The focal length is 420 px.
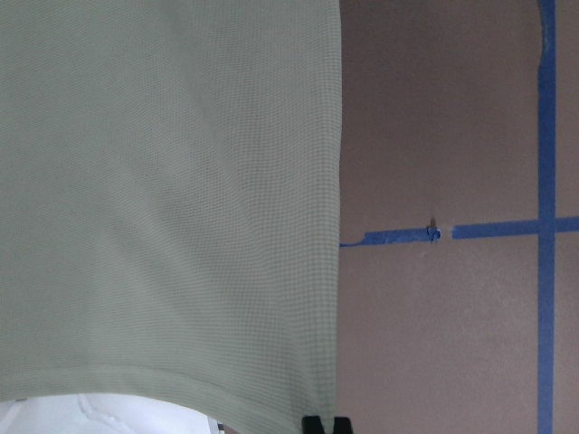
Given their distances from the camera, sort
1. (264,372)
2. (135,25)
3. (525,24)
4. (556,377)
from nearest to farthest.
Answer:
(264,372), (525,24), (135,25), (556,377)

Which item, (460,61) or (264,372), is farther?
(460,61)

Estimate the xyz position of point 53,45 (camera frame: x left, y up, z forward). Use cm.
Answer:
(16.4, 11.8, 28.8)

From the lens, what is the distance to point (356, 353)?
0.322 metres

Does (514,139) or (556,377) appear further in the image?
(556,377)

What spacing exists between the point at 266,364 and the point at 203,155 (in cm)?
12.4

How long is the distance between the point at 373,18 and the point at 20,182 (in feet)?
0.855

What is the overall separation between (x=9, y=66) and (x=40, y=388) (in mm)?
225

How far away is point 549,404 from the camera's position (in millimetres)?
299

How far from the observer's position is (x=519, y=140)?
263mm

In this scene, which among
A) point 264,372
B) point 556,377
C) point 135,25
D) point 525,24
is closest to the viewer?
point 264,372

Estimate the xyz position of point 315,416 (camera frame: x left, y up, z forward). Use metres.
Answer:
(-0.009, -0.073, 0.151)

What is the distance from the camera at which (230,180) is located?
0.229m

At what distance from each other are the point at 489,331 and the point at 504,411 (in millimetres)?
66

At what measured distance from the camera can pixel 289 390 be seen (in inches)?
6.81

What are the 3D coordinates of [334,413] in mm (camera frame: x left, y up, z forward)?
(-16, -72, 151)

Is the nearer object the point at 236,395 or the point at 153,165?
the point at 236,395

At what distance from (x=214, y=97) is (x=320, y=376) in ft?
0.538

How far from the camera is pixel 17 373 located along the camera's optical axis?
280 mm

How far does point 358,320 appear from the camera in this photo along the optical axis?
0.315 metres

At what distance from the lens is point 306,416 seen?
0.152m

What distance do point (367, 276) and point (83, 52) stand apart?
0.822ft

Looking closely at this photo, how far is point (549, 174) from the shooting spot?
10.38 inches
